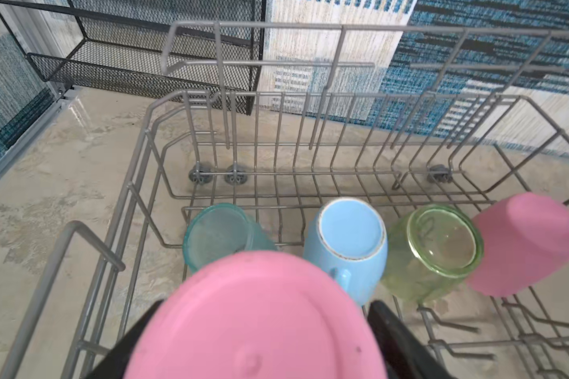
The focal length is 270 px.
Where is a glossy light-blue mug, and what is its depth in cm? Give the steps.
Pixel: (348, 238)
Edges: (316, 213), (382, 271)
Size in the image = sqrt((382 - 316)^2 + (271 - 213)^2) = 88 px
Real size ≈ 7.2 cm
Depth = focal length * real size / size in the image = 270 * 7.2 / 88 = 22.1 cm
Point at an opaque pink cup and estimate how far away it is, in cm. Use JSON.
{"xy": [526, 242], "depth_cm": 24.0}
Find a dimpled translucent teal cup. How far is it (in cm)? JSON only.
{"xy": [219, 234], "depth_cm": 20.8}
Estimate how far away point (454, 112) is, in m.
0.522
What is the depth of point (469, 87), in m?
0.484
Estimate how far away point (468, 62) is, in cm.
45.3
